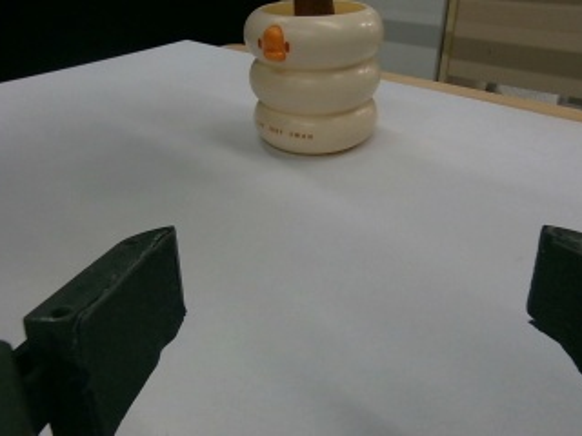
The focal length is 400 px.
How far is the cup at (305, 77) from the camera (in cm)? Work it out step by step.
Actual span ~ 9.8 cm
Edge pixels: (250, 77), (379, 77)
Span in pixels = 379 - 250 = 129 px
Depth = focal length * actual span / span in pixels = 400 * 9.8 / 129 = 30.4 cm
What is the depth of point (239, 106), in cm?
40.7
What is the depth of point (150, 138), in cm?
34.5
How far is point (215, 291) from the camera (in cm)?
19.9
